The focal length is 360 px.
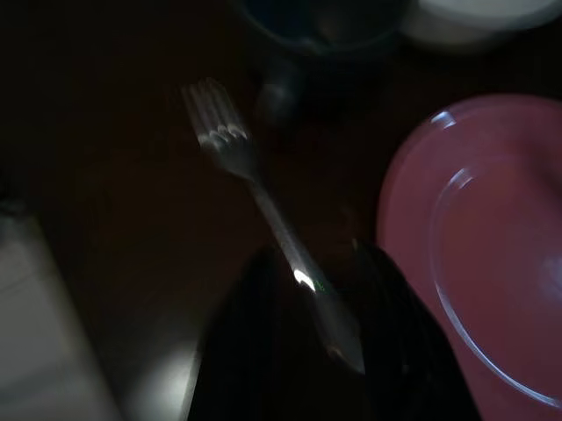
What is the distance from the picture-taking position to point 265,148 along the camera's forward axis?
0.726 feet

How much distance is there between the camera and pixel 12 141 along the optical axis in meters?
0.213

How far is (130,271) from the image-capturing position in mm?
197

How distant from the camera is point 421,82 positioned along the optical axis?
0.245m

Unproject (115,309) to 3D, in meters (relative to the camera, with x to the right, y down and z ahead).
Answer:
(-0.092, 0.054, 0.192)

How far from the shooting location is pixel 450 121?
0.220 meters

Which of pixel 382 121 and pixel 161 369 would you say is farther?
pixel 382 121

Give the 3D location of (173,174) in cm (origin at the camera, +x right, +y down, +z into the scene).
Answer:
(-6.7, -2.1, 21.2)

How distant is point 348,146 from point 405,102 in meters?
0.053

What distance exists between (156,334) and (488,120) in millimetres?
231

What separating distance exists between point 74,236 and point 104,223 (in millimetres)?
18

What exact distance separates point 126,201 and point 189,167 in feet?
0.134

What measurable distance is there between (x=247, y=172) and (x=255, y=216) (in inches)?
1.09

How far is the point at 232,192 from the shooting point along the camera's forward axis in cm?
21.3

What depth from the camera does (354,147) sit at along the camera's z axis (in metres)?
0.226

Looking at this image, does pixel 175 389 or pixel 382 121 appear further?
pixel 382 121

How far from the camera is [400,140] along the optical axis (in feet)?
0.753

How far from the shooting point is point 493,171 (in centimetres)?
22.7

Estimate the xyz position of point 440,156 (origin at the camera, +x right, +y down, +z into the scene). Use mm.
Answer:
(93, -32, 220)

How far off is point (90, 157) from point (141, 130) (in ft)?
0.112
